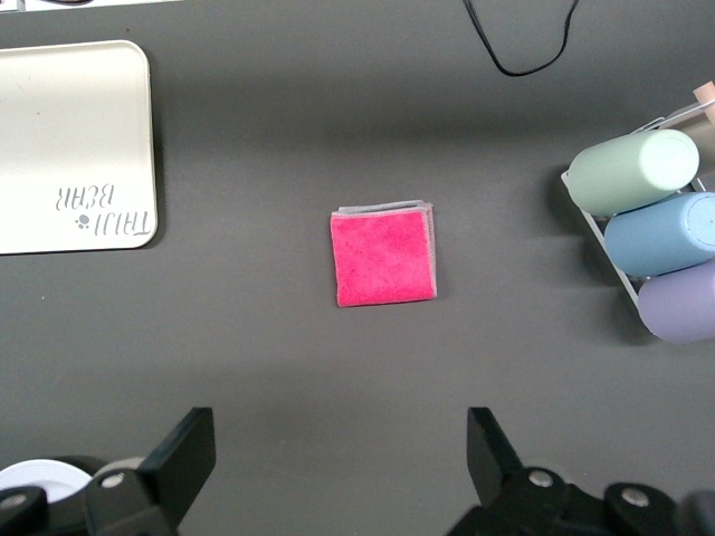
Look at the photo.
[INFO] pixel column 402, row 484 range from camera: 55 cm
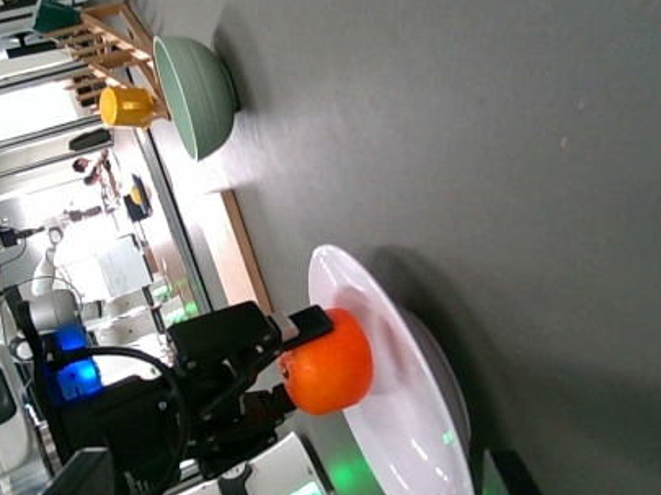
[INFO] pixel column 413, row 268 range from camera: 39 cm
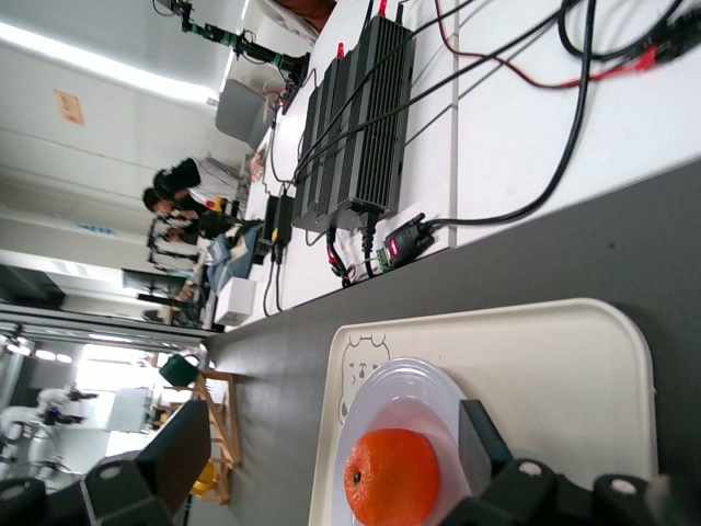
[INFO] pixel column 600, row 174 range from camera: 26 cm
